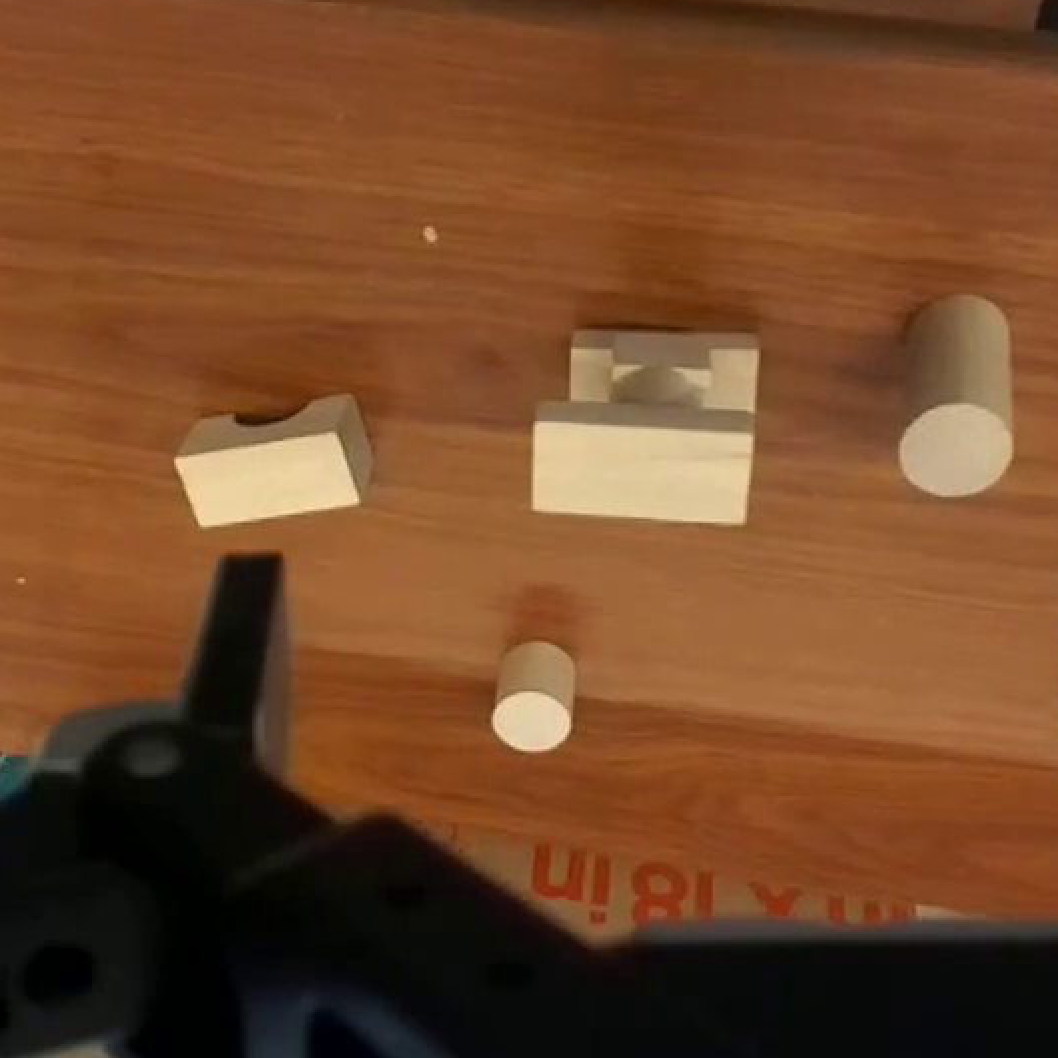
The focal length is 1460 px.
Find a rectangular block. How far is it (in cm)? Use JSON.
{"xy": [260, 470], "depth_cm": 51.1}
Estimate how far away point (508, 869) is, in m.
0.637
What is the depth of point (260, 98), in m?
0.471
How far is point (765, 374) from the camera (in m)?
0.489
